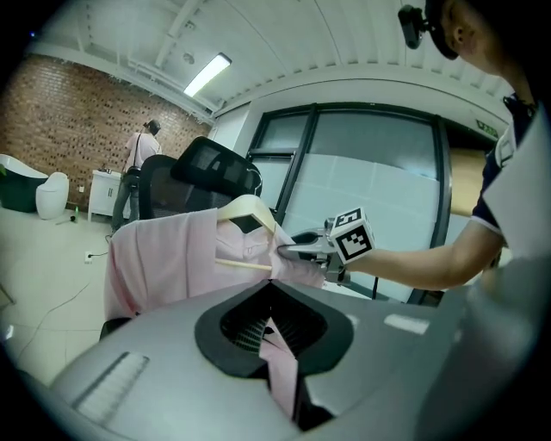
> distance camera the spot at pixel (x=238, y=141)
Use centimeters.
183.4 centimeters
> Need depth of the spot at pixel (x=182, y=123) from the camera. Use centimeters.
202.7 centimeters
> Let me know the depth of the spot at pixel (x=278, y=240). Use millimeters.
287 millimeters
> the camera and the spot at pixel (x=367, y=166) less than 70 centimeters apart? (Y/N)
N
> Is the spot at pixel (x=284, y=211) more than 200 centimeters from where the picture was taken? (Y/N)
N
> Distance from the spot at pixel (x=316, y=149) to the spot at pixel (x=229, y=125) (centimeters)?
174.6 centimeters
